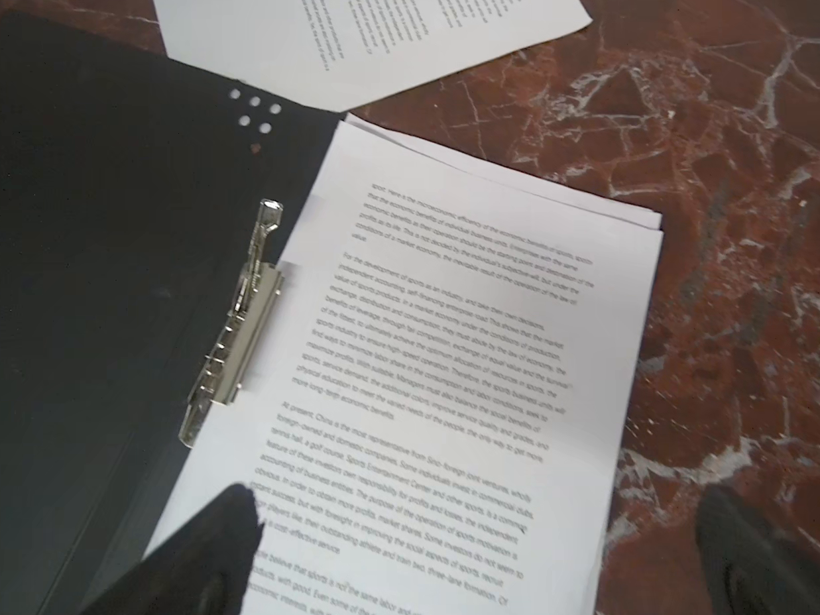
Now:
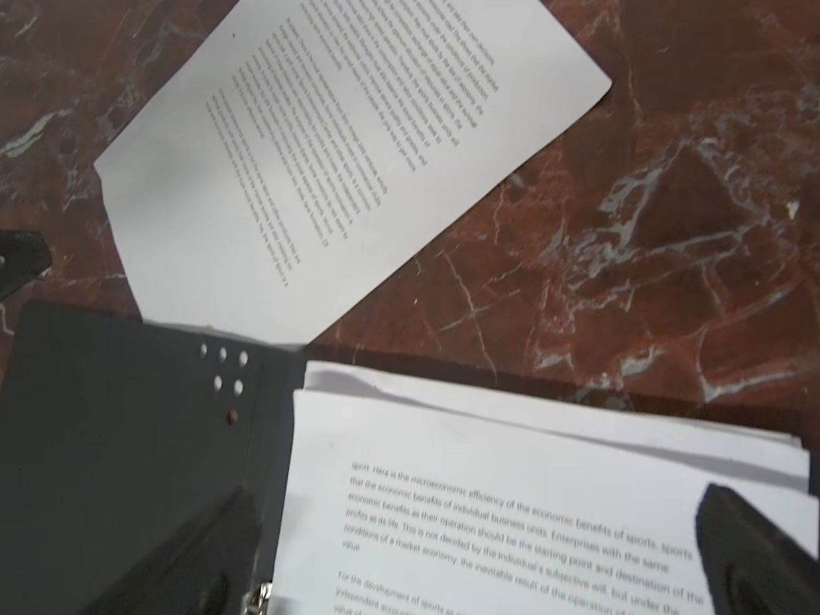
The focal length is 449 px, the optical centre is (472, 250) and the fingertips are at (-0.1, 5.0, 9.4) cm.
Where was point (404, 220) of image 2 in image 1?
[436, 55]
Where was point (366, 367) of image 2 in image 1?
[394, 131]
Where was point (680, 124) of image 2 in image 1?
[623, 56]
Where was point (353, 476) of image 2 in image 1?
[371, 192]
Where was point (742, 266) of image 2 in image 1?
[642, 134]
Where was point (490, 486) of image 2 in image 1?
[474, 215]
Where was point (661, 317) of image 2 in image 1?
[594, 150]
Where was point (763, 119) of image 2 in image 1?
[665, 68]
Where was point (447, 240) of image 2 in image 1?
[467, 75]
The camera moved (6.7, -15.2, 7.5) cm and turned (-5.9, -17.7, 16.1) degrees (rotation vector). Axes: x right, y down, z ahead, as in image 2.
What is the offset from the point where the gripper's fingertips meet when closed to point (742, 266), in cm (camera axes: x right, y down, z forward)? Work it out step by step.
In image 1: (642, 134)
Lens distortion: small
Corrected for the turn = (642, 134) rotated by (5.9, 17.7, -16.1) degrees = (779, -18)
Disparity in y = -18 − 266 = -284 px
Pixels from centre = -18 − 250 = -268 px
Depth = (focal length × move down − pixels from centre × move ahead) ÷ disparity = (449 × (-15.2) − (-268) × 7.5) ÷ (-284) = (-6824.8 − (-2010)) ÷ (-284) = -4814.8 ÷ (-284) = 17.0 cm
Right of the camera = (x − centre x) × depth ÷ focal length = (742 − 472) × 17.0 ÷ 449 = 10.2 cm
Down from the camera = (y − centre y) × depth ÷ focal length = (266 − 250) × 17.0 ÷ 449 = 0.6 cm
From the fingertips = (right, down, depth) − fingertips = (10.2, 0.6, 17.0) − (-0.1, 5.0, 9.4) = (10.3, -4.4, 7.6) cm
Between the fingers? no
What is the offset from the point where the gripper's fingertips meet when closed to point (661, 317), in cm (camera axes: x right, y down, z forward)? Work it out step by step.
In image 1: (594, 150)
Lens distortion: small
Corrected for the turn = (594, 150) rotated by (5.9, 17.7, -16.1) degrees = (720, 25)
Disparity in y = 25 − 317 = -292 px
Pixels from centre = 25 − 250 = -225 px
Depth = (focal length × move down − pixels from centre × move ahead) ÷ disparity = (449 × (-15.2) − (-225) × 7.5) ÷ (-292) = (-6824.8 − (-1687.5)) ÷ (-292) = -5137.3 ÷ (-292) = 17.6 cm
Right of the camera = (x − centre x) × depth ÷ focal length = (661 − 472) × 17.6 ÷ 449 = 7.4 cm
Down from the camera = (y − centre y) × depth ÷ focal length = (317 − 250) × 17.6 ÷ 449 = 2.6 cm
From the fingertips = (right, down, depth) − fingertips = (7.4, 2.6, 17.6) − (-0.1, 5.0, 9.4) = (7.5, -2.4, 8.2) cm
Between the fingers? no
